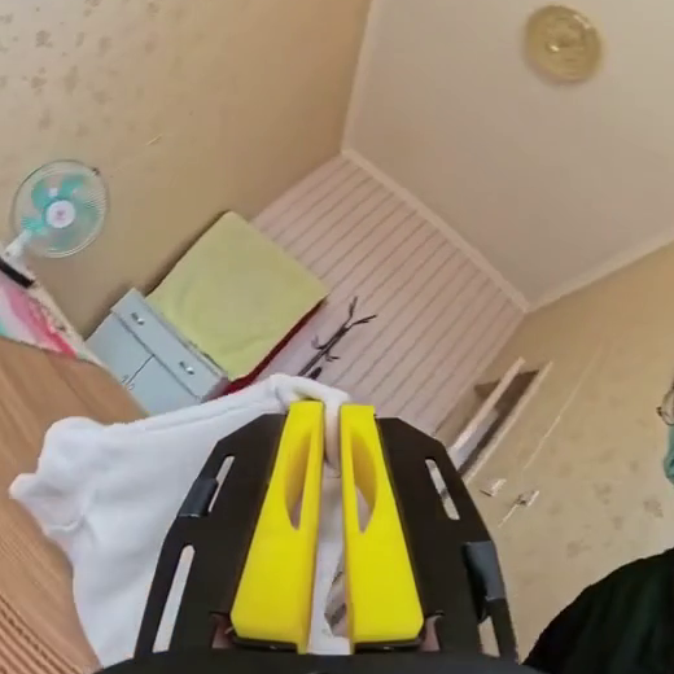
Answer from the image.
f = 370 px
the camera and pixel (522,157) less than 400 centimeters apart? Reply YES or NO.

YES.

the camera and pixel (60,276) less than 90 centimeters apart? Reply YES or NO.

NO.

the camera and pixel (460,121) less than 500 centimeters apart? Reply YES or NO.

YES.

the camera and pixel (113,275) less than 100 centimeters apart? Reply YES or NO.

NO.

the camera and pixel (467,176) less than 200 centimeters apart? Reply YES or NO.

NO.

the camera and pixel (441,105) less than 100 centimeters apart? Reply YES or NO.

NO.

